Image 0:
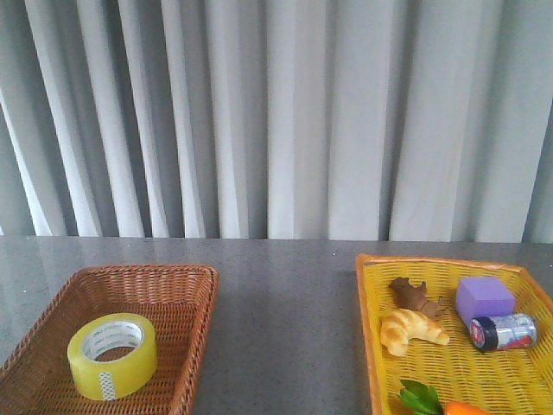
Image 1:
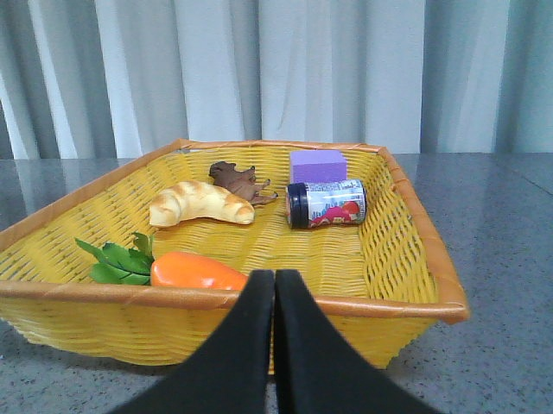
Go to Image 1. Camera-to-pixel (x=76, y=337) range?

around 237 millimetres

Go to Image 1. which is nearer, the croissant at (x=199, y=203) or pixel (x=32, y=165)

the croissant at (x=199, y=203)

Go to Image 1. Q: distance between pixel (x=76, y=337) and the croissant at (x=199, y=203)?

around 212 millimetres

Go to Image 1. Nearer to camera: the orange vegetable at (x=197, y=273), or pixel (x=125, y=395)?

pixel (x=125, y=395)

